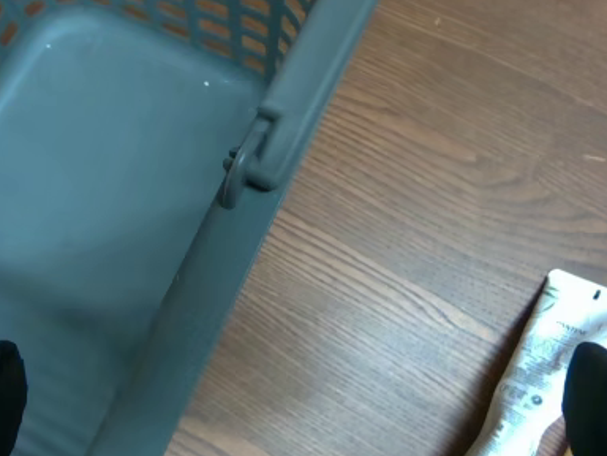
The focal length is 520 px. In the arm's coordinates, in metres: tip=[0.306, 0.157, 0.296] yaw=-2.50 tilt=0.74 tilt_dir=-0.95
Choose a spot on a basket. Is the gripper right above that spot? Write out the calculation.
Basket: at (41, 51)
Where the gripper would land: (276, 346)
Offset right in the image ≈ -0.196 m
Offset up in the image ≈ 0.229 m
Image right, in the arm's axes = (cos(yaw), sin(yaw)) = (cos(-2.50), sin(-2.50)) = (-0.801, -0.598)
Image up, in the arm's axes = (-sin(yaw), cos(yaw)) = (0.598, -0.801)
Move = offset right × image right + offset up × image up = -0.196 × (-0.801, -0.598) + 0.229 × (0.598, -0.801) = (0.294, -0.066) m
New position = tip + move = (0.306, 0.157) + (0.294, -0.066) = (0.600, 0.091) m
Length of the move = √(0.294² + (-0.066)²) = 0.301 m
Lined up (within 0.02 m)? 0.301 ≥ 0.02, so no
